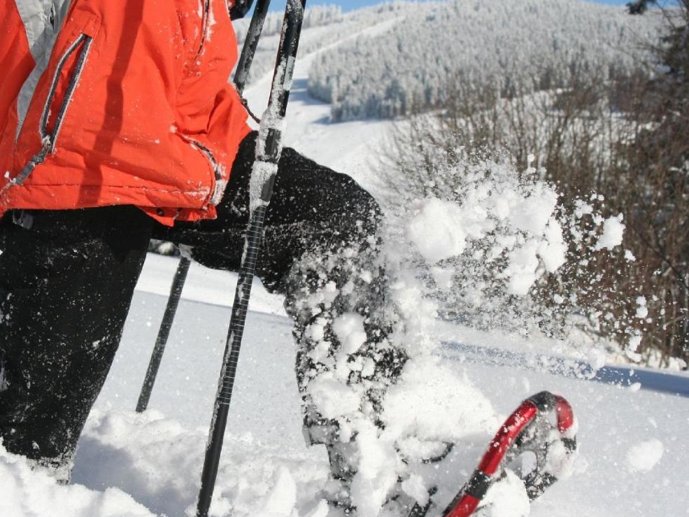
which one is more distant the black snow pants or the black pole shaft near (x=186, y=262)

The black pole shaft.

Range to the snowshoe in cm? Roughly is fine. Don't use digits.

One hundred forty centimetres.

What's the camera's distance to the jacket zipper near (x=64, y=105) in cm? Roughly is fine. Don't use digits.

One hundred forty-five centimetres.

